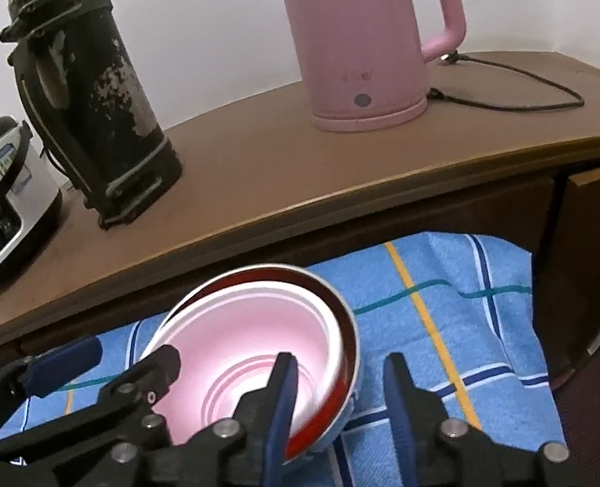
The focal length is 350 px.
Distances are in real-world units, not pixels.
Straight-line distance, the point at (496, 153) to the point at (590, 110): 22 cm.
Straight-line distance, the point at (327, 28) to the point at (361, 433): 34 cm.
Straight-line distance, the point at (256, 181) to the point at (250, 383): 19 cm.
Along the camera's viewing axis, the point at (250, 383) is 20 cm out.
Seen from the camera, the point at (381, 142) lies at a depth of 32 cm.
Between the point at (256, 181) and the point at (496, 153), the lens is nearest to the point at (496, 153).
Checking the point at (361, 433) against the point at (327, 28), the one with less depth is the point at (361, 433).
